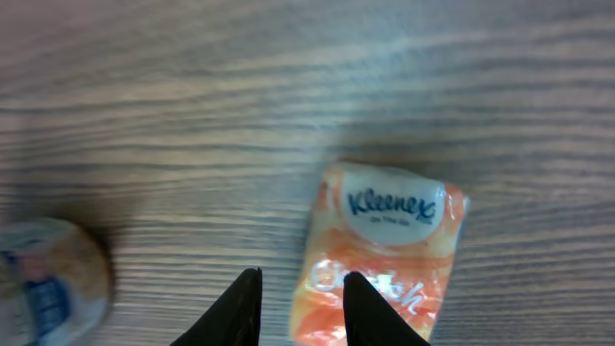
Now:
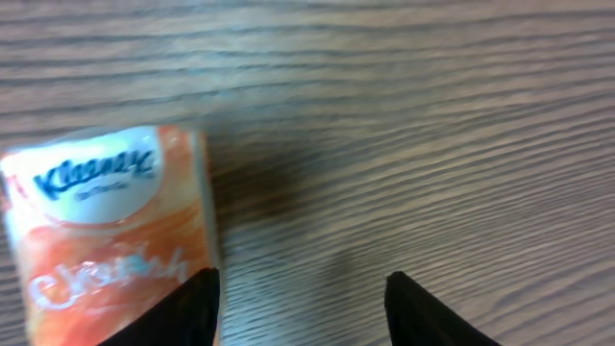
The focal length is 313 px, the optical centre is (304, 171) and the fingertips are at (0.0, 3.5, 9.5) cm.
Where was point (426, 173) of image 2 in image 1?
out of view
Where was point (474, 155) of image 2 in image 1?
out of view
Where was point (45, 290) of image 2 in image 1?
[319, 273]
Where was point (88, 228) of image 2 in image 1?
[367, 243]
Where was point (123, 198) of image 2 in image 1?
[402, 232]
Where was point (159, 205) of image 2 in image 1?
[424, 246]
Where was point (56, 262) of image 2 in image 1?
[334, 257]
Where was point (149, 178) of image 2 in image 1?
[426, 224]
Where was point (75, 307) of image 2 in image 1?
[330, 293]
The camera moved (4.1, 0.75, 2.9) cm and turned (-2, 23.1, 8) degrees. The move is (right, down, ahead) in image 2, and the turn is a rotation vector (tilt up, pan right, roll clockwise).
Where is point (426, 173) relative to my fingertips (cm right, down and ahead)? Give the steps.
Match in image 1: out of view, so can't triangulate
Estimated depth ≈ 13.8 cm
Right of the camera = (x - centre x) · depth / focal length = (426 - 304) · 13.8 / 313 = 5.4 cm
Down from the camera = (y - centre y) · depth / focal length = (173 - 171) · 13.8 / 313 = 0.1 cm
From the fingertips = (right, down, depth) - fingertips = (5.4, 0.1, 13.8) - (0.0, 3.5, 9.5) = (5.4, -3.4, 4.3) cm
Between the fingers? no
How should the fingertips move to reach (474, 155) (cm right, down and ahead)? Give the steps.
Match in image 1: out of view, so can't triangulate
Estimated depth ≈ 14.3 cm
Right of the camera = (x - centre x) · depth / focal length = (474 - 304) · 14.3 / 313 = 7.8 cm
Down from the camera = (y - centre y) · depth / focal length = (155 - 171) · 14.3 / 313 = -0.7 cm
From the fingertips = (right, down, depth) - fingertips = (7.8, -0.7, 14.3) - (0.0, 3.5, 9.5) = (7.8, -4.2, 4.8) cm
Between the fingers? no
